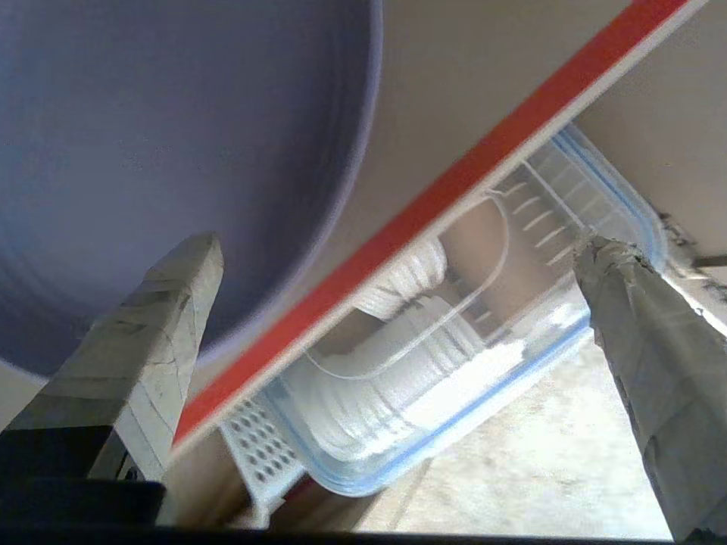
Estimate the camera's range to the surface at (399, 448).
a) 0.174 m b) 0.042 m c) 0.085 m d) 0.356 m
d)
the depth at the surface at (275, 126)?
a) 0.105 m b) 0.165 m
b)
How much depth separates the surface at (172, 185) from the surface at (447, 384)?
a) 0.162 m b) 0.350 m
a)
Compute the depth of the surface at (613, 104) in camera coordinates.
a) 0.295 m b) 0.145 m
a)
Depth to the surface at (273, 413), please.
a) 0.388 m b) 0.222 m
a)
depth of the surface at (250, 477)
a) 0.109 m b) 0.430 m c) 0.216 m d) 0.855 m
b)
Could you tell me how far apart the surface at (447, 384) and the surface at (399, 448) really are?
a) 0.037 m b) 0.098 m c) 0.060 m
c)
